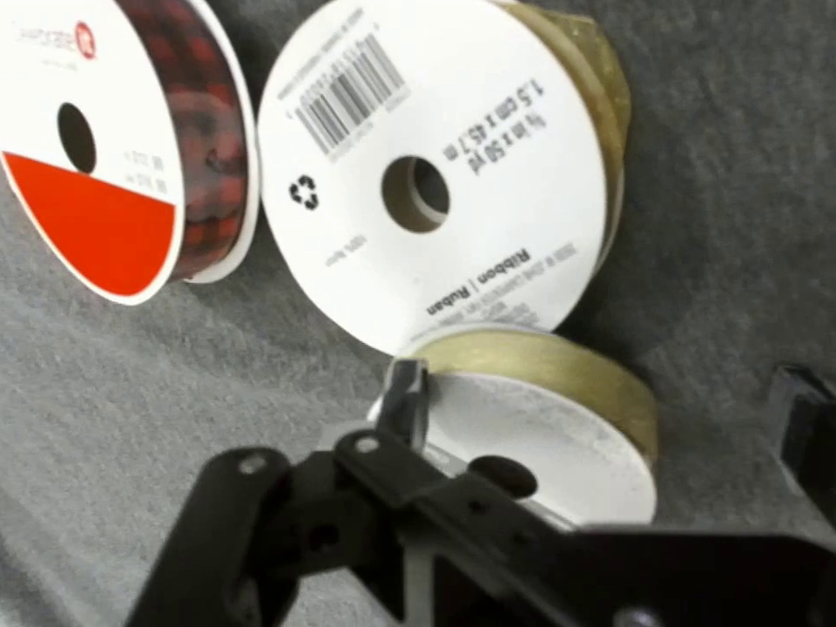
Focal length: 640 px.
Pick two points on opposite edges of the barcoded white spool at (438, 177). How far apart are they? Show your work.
True size ≈ 9.4 cm
Endpoints: (263, 177), (622, 177)
Apparent size = 622 - 263 = 359 px
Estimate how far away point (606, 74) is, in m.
0.14
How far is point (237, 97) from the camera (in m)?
0.17
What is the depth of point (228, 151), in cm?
16.3
